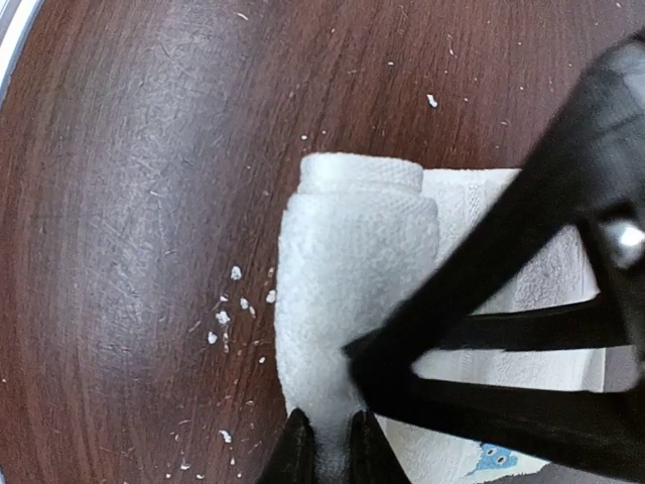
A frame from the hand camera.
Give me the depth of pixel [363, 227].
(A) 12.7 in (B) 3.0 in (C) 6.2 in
B
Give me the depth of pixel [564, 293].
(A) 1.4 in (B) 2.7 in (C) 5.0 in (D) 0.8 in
C
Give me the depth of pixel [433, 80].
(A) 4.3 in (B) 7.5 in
A
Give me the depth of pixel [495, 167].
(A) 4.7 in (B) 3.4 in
A
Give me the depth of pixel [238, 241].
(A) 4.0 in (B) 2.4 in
A
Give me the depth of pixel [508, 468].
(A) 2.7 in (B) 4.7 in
B
